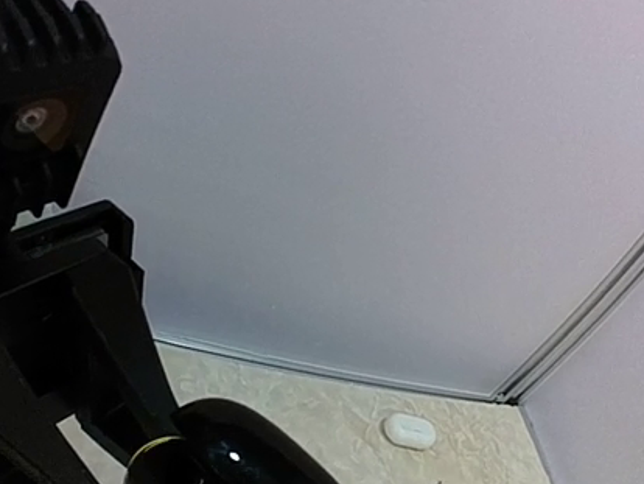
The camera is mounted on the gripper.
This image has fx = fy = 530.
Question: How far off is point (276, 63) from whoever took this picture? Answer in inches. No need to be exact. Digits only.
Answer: 17

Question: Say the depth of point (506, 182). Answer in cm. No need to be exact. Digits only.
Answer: 55

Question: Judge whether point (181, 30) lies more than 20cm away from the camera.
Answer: yes

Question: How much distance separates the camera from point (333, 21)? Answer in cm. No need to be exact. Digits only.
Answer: 42

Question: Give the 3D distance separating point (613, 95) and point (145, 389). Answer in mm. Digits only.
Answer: 553

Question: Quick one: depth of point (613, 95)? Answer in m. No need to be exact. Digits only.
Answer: 0.50

